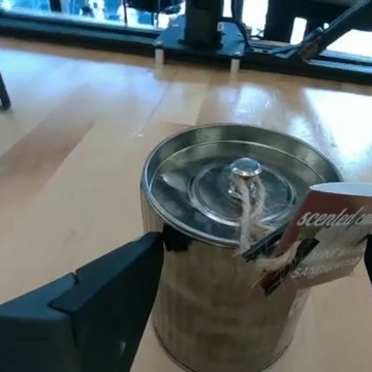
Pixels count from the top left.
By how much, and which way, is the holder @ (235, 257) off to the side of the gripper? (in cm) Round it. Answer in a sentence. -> The side offset from the fingertips to the holder @ (235, 257) works out to 1 centimeter left.
